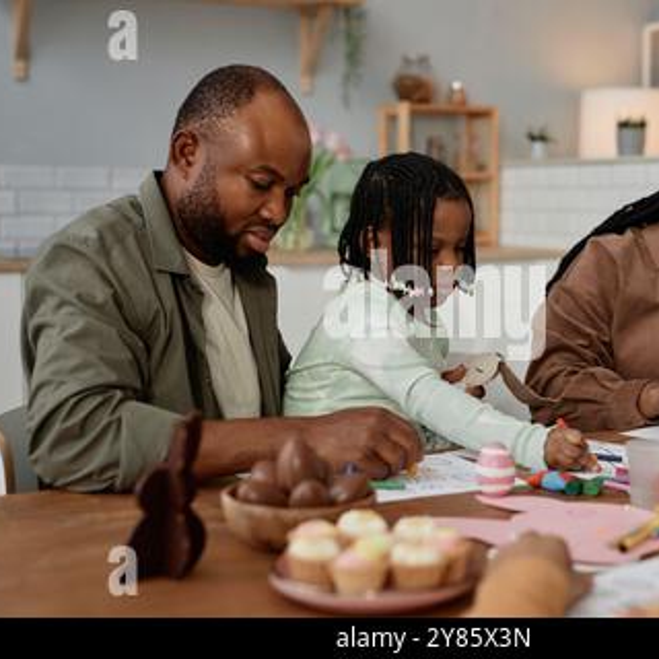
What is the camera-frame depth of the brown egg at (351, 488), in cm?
132.4
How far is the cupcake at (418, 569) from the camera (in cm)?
111.7
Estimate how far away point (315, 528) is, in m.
1.158
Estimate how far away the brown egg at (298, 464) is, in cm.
129.2
